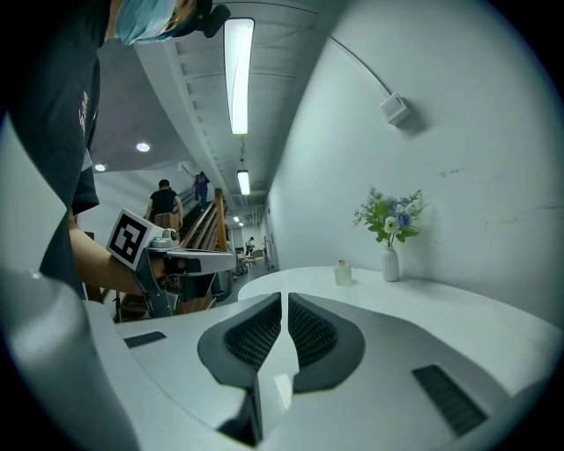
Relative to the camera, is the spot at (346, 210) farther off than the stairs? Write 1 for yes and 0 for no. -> 0
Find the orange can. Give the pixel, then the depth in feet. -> I'd need a view that shows the orange can, and this one doesn't.
